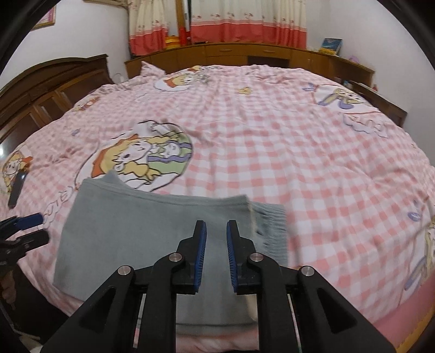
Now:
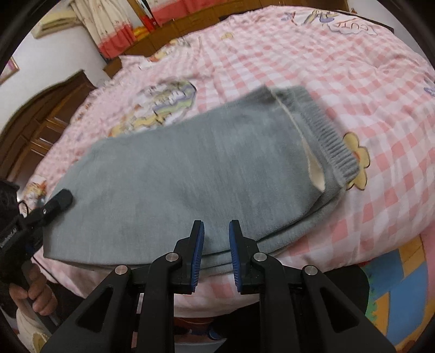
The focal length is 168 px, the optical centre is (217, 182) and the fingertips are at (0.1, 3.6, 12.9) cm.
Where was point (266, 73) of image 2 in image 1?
[261, 166]
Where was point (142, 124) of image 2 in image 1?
[133, 172]
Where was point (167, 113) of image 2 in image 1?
[158, 172]
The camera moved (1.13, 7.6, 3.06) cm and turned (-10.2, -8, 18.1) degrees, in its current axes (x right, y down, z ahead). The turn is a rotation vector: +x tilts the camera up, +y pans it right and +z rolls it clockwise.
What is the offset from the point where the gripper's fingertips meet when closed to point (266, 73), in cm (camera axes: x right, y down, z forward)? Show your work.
Match in image 1: (261, 166)
Lens distortion: too large to triangulate
Depth ≈ 22.3 cm
Right of the camera ≈ 8.0 cm
Down from the camera ≈ -17.8 cm
Offset = (right, down, depth) − fingertips = (8.0, -17.8, 22.3) − (0.1, 3.6, 12.9) = (7.9, -21.4, 9.4) cm
Between the fingers? no
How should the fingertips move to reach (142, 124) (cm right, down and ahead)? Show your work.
Match in image 1: (133, 172)
Lens distortion: too large to triangulate
Depth ≈ 27.1 cm
Right of the camera ≈ -13.8 cm
Down from the camera ≈ -10.5 cm
Offset = (right, down, depth) − fingertips = (-13.8, -10.5, 27.1) − (0.1, 3.6, 12.9) = (-13.9, -14.1, 14.2) cm
Between the fingers? no
